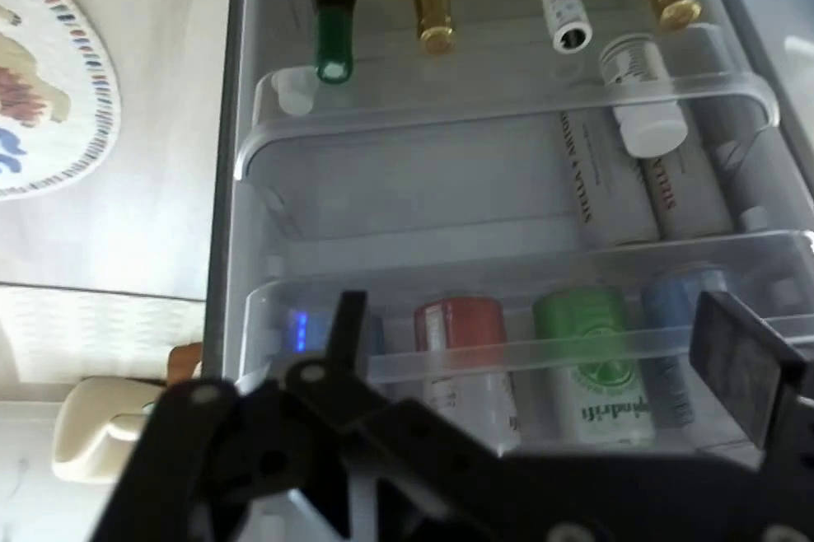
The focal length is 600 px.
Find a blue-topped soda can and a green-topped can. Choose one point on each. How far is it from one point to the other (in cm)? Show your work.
Blue-topped soda can: pixel (675, 302), depth ≈ 43.3 cm
Green-topped can: pixel (584, 315), depth ≈ 42.7 cm
Difference across the image ≈ 6.8 cm
Depth difference = 43.3 - 42.7 = 0.6 cm
Total distance = √(difference across the image² + depth difference²) = √(6.8² + 0.6²) = 6.8 cm
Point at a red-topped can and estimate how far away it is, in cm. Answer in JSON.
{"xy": [465, 329], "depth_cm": 41.5}
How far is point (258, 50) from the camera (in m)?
0.523
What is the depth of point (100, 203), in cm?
242.0
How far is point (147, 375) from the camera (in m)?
4.774
